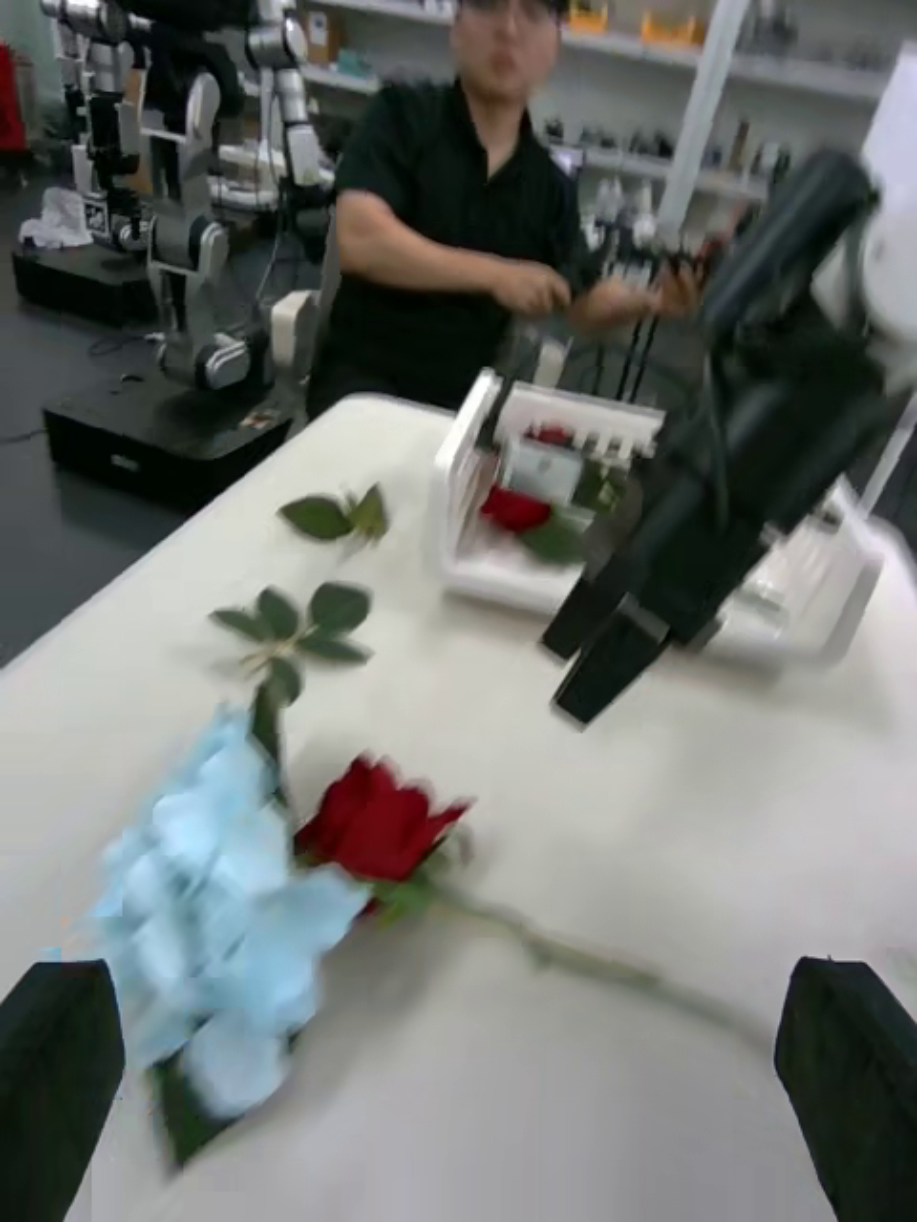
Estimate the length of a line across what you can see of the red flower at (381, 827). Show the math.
Physical size: about 6.2 cm
Edge pixels: (324, 799), (428, 851)
Apparent size = sqrt((428 - 324)^2 + (851 - 799)^2) = 116 px
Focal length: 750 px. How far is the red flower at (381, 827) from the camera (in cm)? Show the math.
Distance from the camera = focal length * physical size / apparent size = 750 * 6.2 / 116 = 40.1 cm
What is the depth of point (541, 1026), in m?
0.373
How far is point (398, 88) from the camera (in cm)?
117.7
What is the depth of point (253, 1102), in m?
0.297
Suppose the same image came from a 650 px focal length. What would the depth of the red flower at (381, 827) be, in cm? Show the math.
Distance from the camera = focal length * physical size / apparent size = 650 * 6.2 / 116 = 34.7 cm
